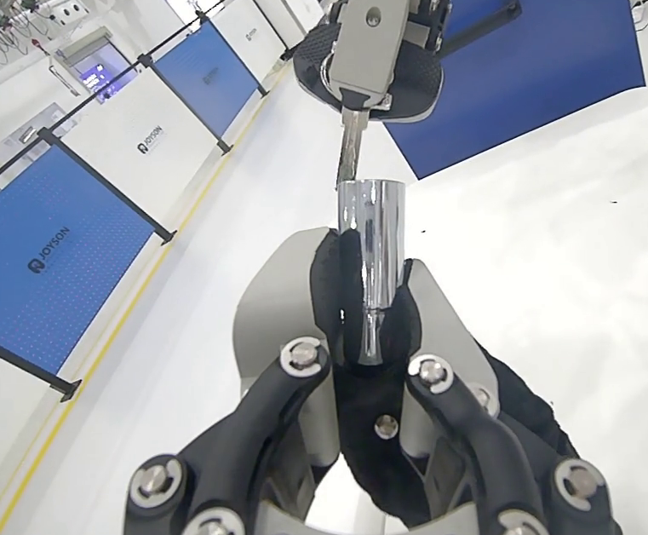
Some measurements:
**I'd like the distance from the camera to the chrome cylinder. Answer in a sentence. If it isn't there, say "n/a".**
Along the camera's viewing axis, the chrome cylinder is 0.11 m out.

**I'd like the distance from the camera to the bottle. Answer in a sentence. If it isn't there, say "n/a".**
n/a

